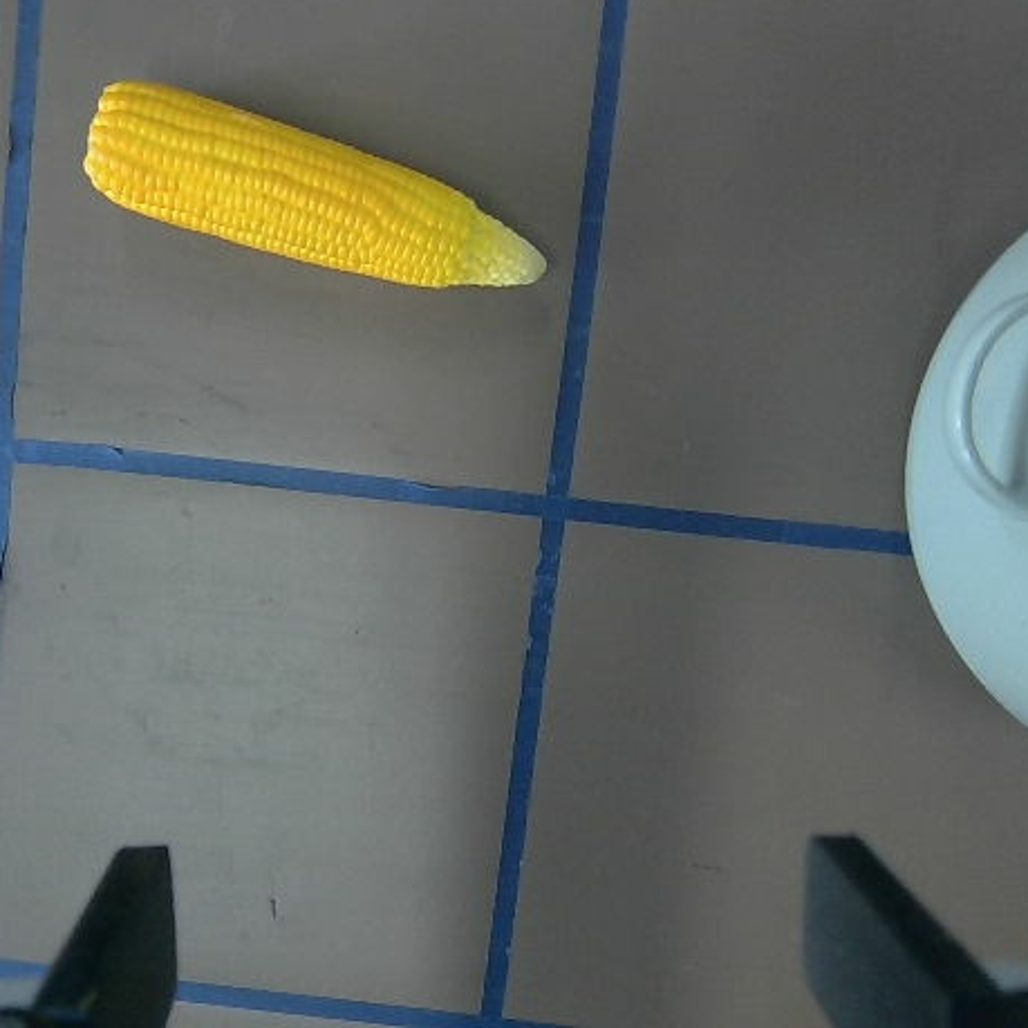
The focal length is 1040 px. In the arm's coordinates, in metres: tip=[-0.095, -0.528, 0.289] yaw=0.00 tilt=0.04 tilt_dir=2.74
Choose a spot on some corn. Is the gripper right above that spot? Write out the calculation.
Corn: at (187, 160)
Spot straight below the gripper: (454, 567)
Gap right in the picture ≈ -0.100 m
Gap up in the picture ≈ 0.161 m
Picture right, in the arm's axes = (cos(yaw), sin(yaw)) = (cos(0.00), sin(0.00)) = (1.000, 0.000)
Picture up, in the arm's axes = (-sin(yaw), cos(yaw)) = (0.000, 1.000)
Move = gap right * picture right + gap up * picture up = -0.100 * (1.000, 0.000) + 0.161 * (0.000, 1.000) = (-0.100, 0.161) m
Goal = tip + move = (-0.095, -0.528) + (-0.100, 0.161) = (-0.195, -0.367) m
Length of the move = sqrt((-0.100)^2 + 0.161^2) = 0.190 m
Lined up (within 0.02 m)? 0.190 >= 0.02, so no
